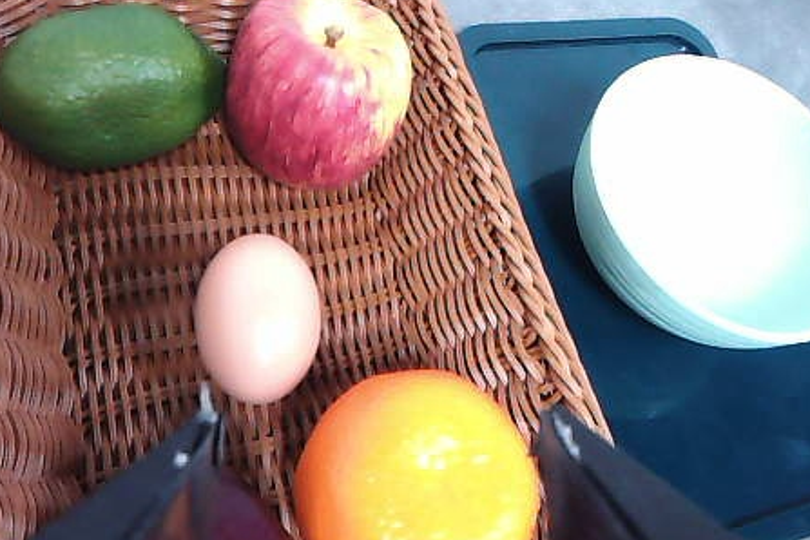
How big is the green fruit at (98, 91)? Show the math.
Actual size: about 6.9 cm
Edges: (37, 153), (173, 17)
Apparent size = sqrt((173 - 37)^2 + (153 - 17)^2) = 192 px
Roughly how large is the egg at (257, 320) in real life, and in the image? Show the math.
Actual size: about 6.0 cm
Edges: (257, 234), (257, 403)
Apparent size = 403 - 234 = 169 px
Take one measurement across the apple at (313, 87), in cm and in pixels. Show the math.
Actual size: about 6.8 cm
Edges: (230, 65), (405, 113)
Apparent size = sqrt((405 - 230)^2 + (113 - 65)^2) = 181 px
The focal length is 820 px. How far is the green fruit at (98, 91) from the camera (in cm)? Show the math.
Depth = focal length * actual size / apparent size = 820 * 6.9 / 192 = 29.5 cm
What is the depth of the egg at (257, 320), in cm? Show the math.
Depth = focal length * actual size / apparent size = 820 * 6.0 / 169 = 29.1 cm
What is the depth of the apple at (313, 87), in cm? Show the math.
Depth = focal length * actual size / apparent size = 820 * 6.8 / 181 = 30.8 cm
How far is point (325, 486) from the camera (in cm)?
25.1
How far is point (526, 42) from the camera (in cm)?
43.5
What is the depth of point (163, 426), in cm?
29.2
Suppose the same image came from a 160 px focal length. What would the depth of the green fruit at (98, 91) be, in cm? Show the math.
Depth = focal length * actual size / apparent size = 160 * 6.9 / 192 = 5.8 cm
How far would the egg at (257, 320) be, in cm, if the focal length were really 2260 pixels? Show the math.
Depth = focal length * actual size / apparent size = 2260 * 6.0 / 169 = 80.2 cm
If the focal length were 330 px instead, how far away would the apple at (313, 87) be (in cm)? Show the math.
Depth = focal length * actual size / apparent size = 330 * 6.8 / 181 = 12.4 cm
